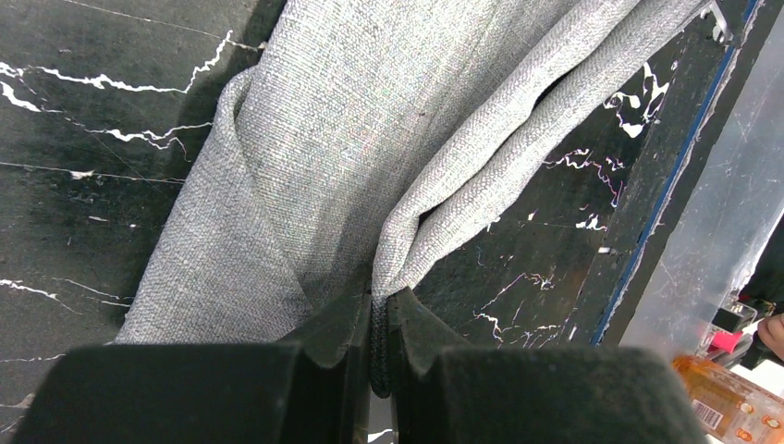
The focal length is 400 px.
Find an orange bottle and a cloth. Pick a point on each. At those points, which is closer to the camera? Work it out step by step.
Orange bottle: at (739, 411), depth ≈ 50.0 cm
Cloth: at (379, 125), depth ≈ 13.2 cm
Comparison: 13.2 < 50.0
Answer: cloth
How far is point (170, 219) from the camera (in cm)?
10.7
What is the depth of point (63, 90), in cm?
9.3
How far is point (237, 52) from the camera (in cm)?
11.1
